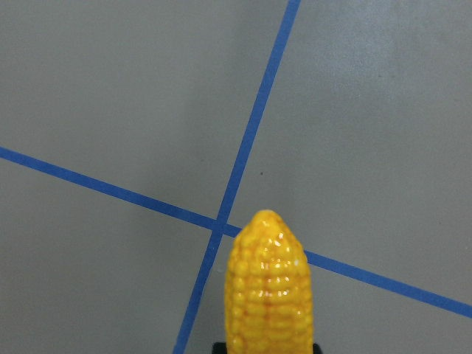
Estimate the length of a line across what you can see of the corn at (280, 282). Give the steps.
True span ≈ 3.4 cm
Opposite edges: (226, 282), (310, 282)
Apparent span = 310 - 226 = 84 px
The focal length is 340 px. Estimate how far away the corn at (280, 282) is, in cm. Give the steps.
Distance = focal length * true span / apparent span = 340 * 3.4 / 84 = 13.8 cm
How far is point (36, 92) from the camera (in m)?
0.322
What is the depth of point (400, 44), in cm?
29.2
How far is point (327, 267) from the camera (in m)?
0.300
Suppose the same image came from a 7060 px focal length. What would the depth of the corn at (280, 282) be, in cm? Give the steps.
Distance = focal length * true span / apparent span = 7060 * 3.4 / 84 = 285.8 cm
